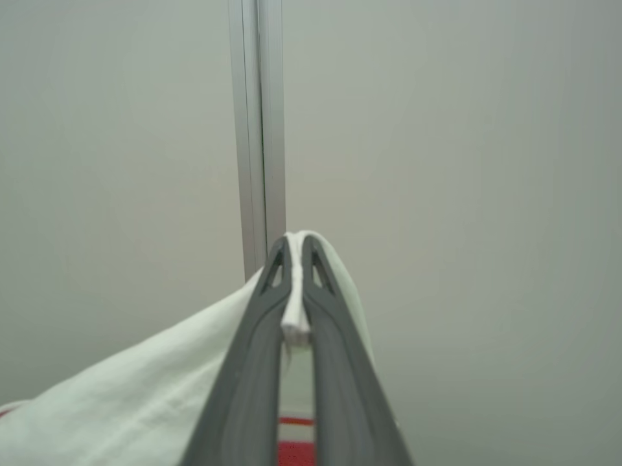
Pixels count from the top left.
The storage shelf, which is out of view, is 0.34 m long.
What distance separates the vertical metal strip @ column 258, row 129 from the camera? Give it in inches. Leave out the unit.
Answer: 17.0
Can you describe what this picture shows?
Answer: A gray two-fingered gripper holds up a white cloth with some red on it in front of a plain, pale background with vertical metal strips.
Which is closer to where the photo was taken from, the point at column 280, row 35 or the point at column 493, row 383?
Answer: point at column 280, row 35
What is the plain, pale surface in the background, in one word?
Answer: Wall
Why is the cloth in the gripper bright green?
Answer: It isn't green; it's mostly white.
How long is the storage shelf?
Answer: 0.34 m
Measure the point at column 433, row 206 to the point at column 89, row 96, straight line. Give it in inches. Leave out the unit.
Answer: 20.2
